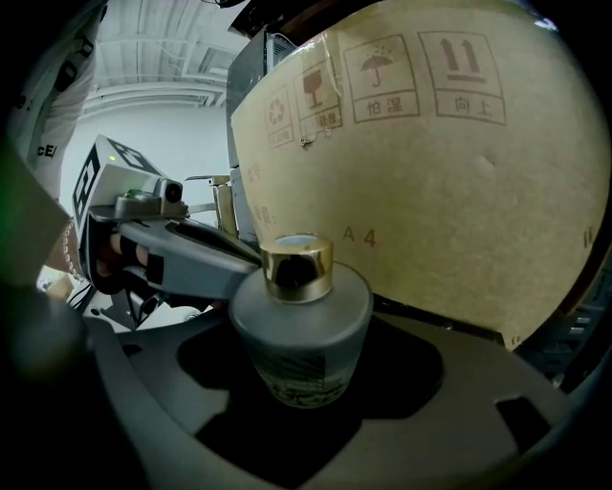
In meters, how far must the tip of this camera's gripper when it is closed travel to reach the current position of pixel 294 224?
0.13

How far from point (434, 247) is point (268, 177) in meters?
0.22

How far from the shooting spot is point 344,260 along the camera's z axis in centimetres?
16.5

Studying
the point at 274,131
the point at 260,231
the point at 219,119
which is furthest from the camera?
the point at 219,119

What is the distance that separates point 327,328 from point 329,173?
0.13 metres

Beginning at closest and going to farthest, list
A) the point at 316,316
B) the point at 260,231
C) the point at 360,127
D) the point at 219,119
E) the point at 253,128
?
the point at 316,316, the point at 360,127, the point at 253,128, the point at 260,231, the point at 219,119

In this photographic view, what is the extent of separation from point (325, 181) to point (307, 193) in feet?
0.10

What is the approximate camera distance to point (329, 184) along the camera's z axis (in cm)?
13.8

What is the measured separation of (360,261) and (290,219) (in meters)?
0.11

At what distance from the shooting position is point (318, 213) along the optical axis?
164mm

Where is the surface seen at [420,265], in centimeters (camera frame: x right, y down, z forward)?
(9.9, 2.1, 10.6)

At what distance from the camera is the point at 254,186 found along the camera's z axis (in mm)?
244

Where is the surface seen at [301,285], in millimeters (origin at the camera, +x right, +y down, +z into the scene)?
(-2, 22, 70)

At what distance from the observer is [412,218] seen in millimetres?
98

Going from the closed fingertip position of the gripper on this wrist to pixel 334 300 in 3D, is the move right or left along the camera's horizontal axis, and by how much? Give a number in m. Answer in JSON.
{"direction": "right", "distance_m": 0.023}

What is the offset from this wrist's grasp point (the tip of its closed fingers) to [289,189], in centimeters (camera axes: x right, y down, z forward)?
(-1.5, -12.1, 7.6)

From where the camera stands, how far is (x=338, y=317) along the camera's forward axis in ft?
0.22

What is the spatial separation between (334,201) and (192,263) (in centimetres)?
13.0

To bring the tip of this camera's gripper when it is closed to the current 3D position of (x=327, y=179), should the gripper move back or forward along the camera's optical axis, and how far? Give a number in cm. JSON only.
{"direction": "forward", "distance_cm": 3.0}

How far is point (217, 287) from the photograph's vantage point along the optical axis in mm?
79

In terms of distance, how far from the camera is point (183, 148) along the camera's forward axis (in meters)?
1.49

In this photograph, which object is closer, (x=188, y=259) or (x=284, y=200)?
(x=188, y=259)

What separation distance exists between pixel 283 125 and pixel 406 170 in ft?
0.46

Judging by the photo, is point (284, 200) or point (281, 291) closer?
point (281, 291)

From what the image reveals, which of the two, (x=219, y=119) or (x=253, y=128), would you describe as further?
(x=219, y=119)

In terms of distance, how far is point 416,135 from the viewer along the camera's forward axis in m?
0.07

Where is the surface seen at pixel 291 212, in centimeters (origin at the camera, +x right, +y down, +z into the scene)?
(-2.1, -4.0, 19.9)
